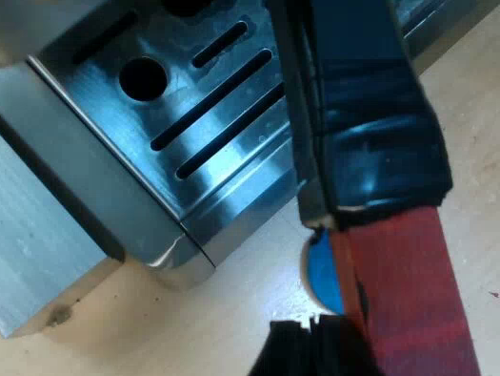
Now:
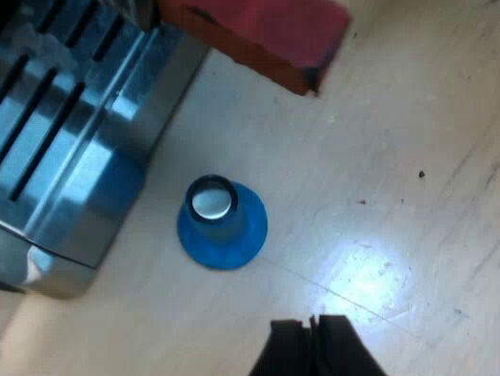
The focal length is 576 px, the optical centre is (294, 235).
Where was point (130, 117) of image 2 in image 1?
hidden
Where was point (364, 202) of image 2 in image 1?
[496, 295]
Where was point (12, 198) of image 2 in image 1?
[181, 174]
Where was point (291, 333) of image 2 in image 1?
on the gripper
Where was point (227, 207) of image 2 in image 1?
hidden
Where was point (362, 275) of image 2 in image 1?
hidden
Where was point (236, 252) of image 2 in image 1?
hidden
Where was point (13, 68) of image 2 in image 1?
[226, 32]
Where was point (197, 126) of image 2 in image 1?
hidden
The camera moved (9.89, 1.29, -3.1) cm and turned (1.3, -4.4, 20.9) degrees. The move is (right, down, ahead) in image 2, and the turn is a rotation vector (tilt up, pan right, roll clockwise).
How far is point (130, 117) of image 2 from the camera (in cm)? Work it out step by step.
In image 1: hidden, so can't triangulate
Depth by eye ≈ 28.8 cm
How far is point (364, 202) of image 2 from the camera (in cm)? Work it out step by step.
In image 1: (496, 295)
Lens distortion: small
Without the rotation = (496, 295) rotated by (-1.3, 4.4, -20.9) degrees = (557, 223)
Shift in x = 557 - 364 = 193 px
Pixels from centre = 557 - 294 = 263 px
Depth = (focal length * move right - pixels from centre * move ahead) / shift = (576 * 9.89 - 263 * (-3.1)) / 193 = (5696.64 - (-815.3)) / 193 = 6511.94 / 193 = 33.7 cm
